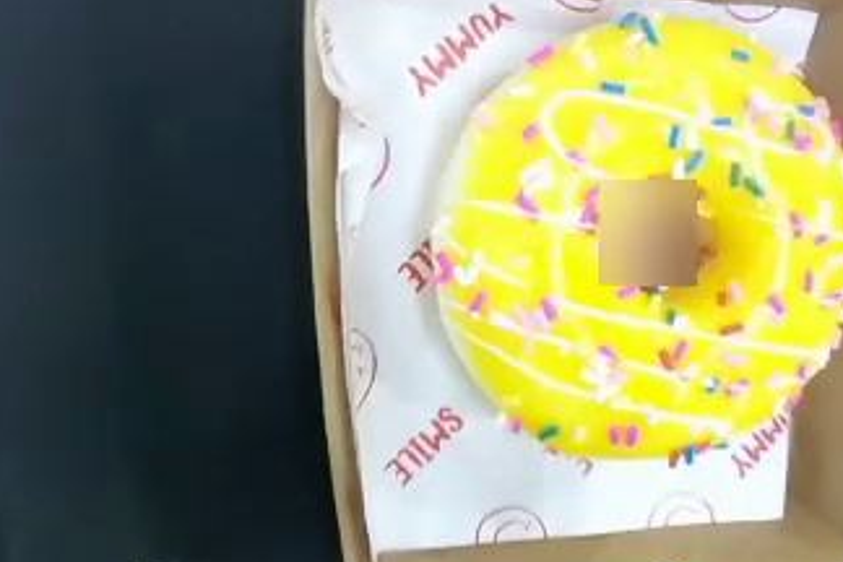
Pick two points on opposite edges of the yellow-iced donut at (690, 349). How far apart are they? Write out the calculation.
Physical size ~ 8.9 cm
Edge pixels: (645, 14), (645, 459)
Size in pixels = 459 - 14 = 445 px
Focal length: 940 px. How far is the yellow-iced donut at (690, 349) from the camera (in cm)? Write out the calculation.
Depth = focal length * physical size / size in pixels = 940 * 8.9 / 445 = 18.8 cm
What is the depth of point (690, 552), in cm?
22.1
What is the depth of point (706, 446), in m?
0.19
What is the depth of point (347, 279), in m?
0.20
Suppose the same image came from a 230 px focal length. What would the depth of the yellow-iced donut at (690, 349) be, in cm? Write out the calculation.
Depth = focal length * physical size / size in pixels = 230 * 8.9 / 445 = 4.6 cm
